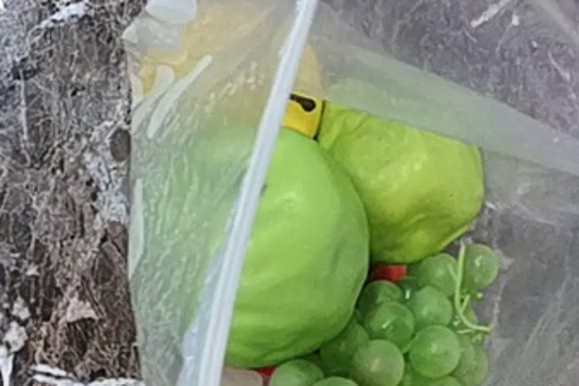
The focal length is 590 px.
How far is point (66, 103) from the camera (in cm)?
29.2
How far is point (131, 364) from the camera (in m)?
0.275
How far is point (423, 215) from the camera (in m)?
0.209
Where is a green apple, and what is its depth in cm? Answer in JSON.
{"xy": [416, 179], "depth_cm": 20.5}
